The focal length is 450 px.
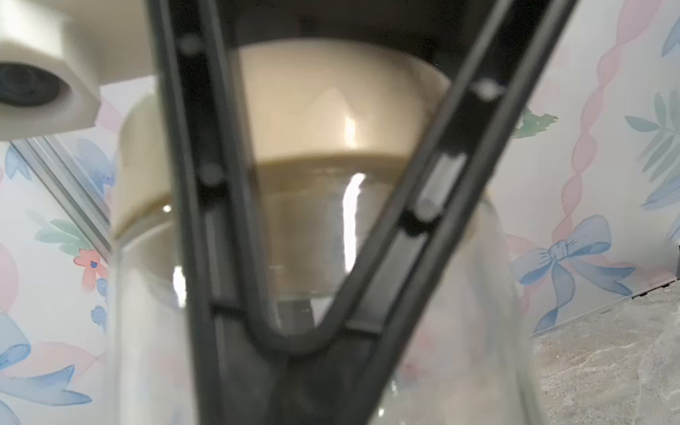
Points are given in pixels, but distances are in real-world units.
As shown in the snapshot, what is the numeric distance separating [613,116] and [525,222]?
164mm

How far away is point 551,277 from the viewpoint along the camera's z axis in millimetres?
644

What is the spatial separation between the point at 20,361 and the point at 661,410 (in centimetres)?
69.7

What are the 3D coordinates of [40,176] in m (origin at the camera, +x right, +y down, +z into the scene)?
(-0.395, -0.044, 0.614)

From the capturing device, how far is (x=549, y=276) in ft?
2.115

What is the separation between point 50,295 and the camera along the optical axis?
57.1 cm

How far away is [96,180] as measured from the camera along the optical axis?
641 millimetres

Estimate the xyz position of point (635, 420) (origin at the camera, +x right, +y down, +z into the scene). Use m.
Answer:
(0.315, 0.208, 0.465)

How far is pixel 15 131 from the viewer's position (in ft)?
0.393

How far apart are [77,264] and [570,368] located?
0.657m

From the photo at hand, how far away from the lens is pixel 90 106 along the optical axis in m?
0.120

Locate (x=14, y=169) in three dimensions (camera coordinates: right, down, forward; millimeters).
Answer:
(-414, -51, 594)

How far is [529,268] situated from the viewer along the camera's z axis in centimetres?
64.1

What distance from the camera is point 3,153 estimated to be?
58.9 cm

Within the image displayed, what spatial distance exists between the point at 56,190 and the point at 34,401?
25.3 centimetres

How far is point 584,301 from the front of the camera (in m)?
0.657

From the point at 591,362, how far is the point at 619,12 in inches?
15.38

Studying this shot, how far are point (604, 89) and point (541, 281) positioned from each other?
25.9cm
